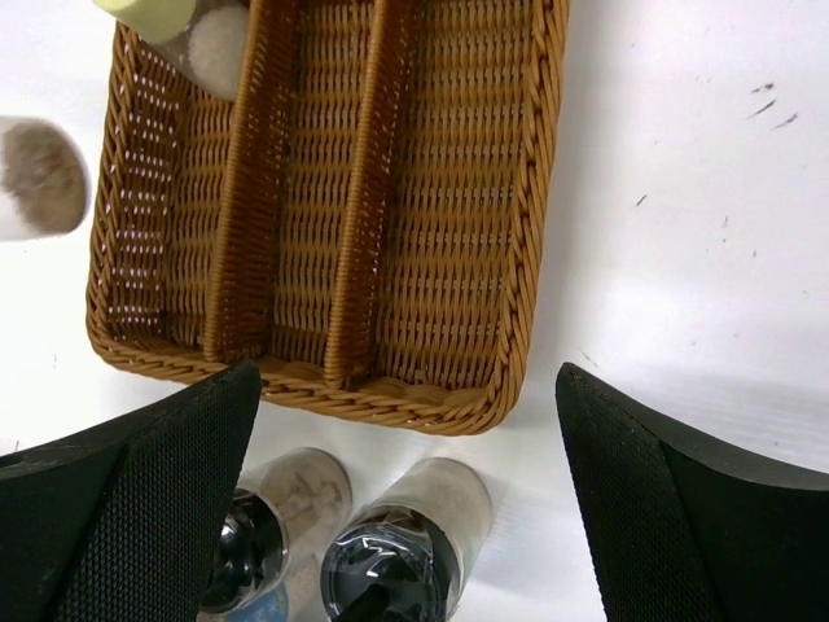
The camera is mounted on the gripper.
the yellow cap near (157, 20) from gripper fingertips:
26.3 centimetres.
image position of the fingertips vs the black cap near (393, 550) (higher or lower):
Higher.
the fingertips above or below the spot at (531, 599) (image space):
Above.
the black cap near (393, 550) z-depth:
22.3 centimetres.
